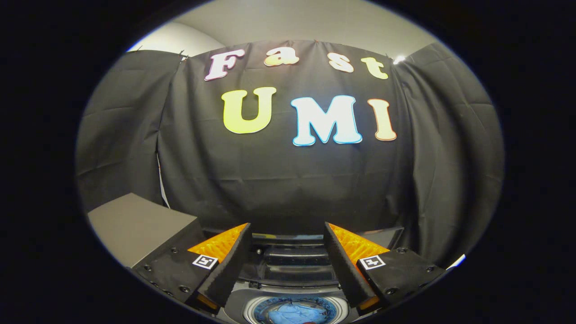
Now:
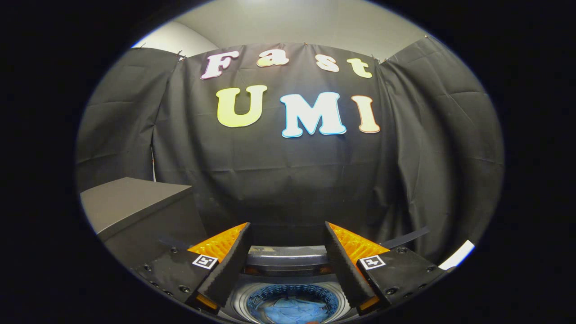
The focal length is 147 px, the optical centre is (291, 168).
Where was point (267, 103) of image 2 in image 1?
[277, 107]
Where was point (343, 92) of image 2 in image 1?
[358, 95]
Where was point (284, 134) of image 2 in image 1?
[295, 142]
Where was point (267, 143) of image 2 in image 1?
[276, 151]
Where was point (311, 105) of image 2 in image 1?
[325, 110]
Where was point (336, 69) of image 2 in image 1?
[351, 69]
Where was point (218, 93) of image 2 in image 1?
[223, 96]
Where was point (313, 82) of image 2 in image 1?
[326, 83]
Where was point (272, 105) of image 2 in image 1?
[282, 110]
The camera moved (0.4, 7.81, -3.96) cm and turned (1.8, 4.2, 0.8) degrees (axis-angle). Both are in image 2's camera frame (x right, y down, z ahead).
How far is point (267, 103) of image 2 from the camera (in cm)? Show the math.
Match in image 1: (277, 107)
Lens distortion: too large to triangulate
Depth by eye ≈ 73.4 cm
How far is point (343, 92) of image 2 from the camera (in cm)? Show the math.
Match in image 1: (358, 95)
Lens distortion: too large to triangulate
Depth by eye ≈ 76.0 cm
